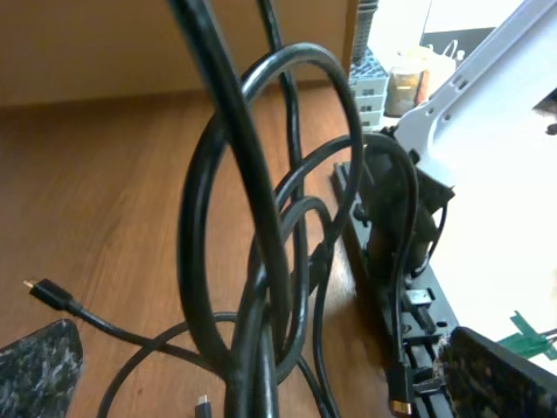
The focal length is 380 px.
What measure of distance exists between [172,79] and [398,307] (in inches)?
27.91

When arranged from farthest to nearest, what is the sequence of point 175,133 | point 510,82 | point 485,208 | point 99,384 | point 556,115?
point 556,115, point 485,208, point 175,133, point 99,384, point 510,82

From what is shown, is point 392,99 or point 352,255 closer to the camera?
point 352,255

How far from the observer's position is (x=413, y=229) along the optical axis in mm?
362

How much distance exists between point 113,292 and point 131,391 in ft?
0.42

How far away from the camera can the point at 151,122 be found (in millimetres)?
760

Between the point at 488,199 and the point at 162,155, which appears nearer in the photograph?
the point at 162,155

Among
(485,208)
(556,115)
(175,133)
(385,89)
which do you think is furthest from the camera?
(556,115)

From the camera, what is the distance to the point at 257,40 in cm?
80.6

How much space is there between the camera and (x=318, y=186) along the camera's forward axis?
581 mm

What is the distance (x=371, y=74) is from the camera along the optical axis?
2.05m

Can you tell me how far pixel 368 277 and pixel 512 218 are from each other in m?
1.55

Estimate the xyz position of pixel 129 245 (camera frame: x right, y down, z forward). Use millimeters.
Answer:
(-201, 50, 505)

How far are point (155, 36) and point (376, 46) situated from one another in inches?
77.50

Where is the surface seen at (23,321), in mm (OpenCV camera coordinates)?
(-291, 129, 423)

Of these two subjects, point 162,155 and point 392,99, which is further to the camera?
point 392,99

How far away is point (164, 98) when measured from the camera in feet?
2.74

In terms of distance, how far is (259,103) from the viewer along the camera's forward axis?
0.79 metres

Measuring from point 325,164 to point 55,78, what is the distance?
2.117 ft

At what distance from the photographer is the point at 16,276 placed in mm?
473

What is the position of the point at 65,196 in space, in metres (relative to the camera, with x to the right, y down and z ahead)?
(-0.336, -0.019, 0.590)

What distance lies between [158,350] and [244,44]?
659 millimetres

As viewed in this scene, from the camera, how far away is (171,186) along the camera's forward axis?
0.60m
